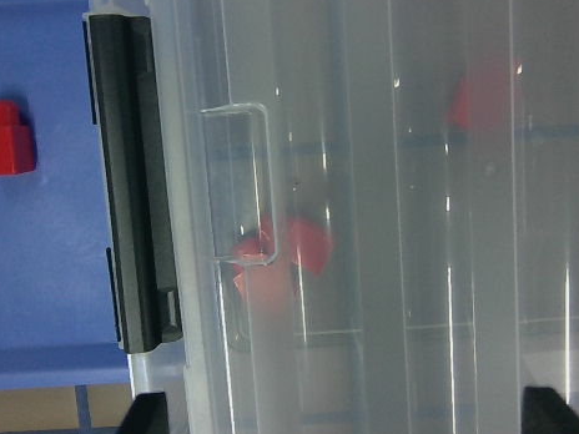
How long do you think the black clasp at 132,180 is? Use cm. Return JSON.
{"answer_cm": 16.5}
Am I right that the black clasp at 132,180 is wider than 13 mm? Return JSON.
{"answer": true}
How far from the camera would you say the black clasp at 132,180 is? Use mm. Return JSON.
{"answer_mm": 284}
